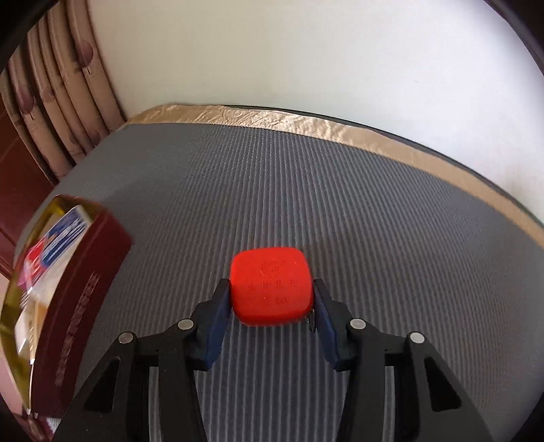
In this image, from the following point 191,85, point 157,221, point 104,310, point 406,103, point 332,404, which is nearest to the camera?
point 332,404

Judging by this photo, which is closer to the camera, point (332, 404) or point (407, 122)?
point (332, 404)

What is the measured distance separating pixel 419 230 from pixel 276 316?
13.9 cm

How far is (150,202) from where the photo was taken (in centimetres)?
20.0

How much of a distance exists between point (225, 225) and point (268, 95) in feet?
0.939

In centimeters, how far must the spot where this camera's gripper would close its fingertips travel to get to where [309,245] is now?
4.3

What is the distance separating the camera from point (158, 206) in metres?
0.194

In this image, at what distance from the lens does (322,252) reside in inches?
5.70

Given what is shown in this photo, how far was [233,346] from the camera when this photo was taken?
0.112 meters

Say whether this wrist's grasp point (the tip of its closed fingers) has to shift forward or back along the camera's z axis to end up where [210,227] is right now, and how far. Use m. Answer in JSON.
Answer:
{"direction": "forward", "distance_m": 0.040}

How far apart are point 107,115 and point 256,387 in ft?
3.086

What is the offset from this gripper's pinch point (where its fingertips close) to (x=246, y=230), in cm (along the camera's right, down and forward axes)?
(-2.0, -3.8, 3.4)

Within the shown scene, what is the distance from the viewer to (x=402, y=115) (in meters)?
0.229

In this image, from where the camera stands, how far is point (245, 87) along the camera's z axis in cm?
32.5

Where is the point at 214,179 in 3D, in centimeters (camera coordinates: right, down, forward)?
(-5.8, -5.6, 20.9)

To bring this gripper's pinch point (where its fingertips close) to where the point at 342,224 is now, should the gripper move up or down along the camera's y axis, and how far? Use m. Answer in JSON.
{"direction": "up", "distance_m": 0.043}

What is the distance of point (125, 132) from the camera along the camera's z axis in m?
0.393

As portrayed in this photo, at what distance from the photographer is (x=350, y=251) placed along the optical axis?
143 mm

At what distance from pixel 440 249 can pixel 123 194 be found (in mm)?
349

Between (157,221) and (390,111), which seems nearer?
(157,221)

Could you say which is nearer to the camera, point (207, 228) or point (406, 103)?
point (207, 228)

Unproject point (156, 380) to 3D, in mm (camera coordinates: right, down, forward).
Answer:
(-72, 93, 93)

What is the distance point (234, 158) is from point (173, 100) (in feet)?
1.301

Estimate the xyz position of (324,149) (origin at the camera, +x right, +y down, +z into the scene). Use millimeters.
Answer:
(62, -96, 222)

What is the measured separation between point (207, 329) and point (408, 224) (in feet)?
0.552

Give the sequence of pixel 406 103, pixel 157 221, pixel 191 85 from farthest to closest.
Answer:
pixel 191 85 → pixel 406 103 → pixel 157 221

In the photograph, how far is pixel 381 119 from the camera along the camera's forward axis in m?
0.253
